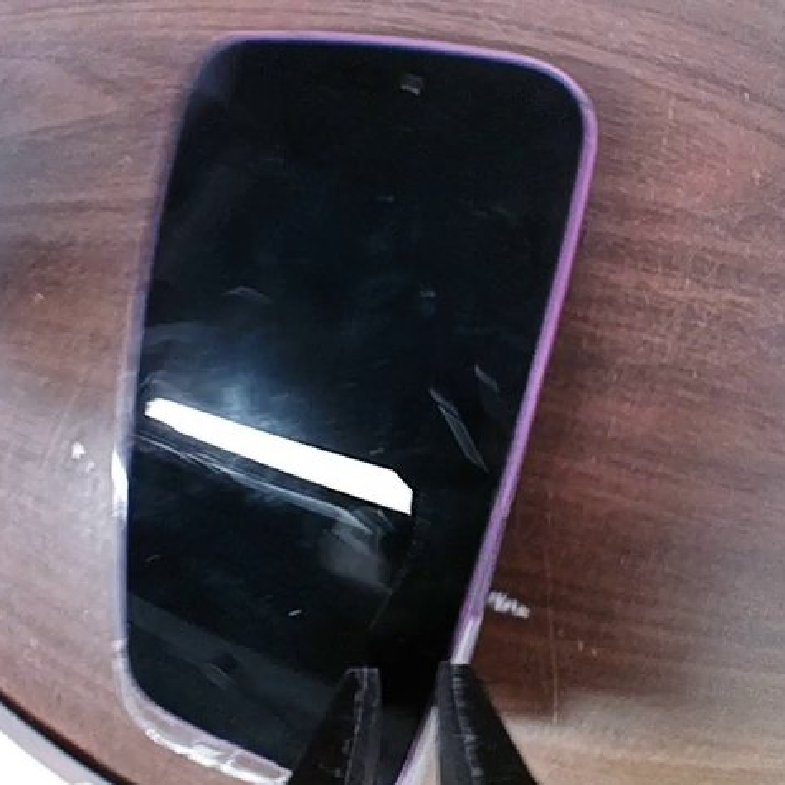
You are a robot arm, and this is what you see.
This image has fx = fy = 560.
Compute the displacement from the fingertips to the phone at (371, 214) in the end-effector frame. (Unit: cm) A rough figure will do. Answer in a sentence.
For the tool tip to get to the phone at (371, 214), move it 1 cm left, 8 cm up and 4 cm forward.
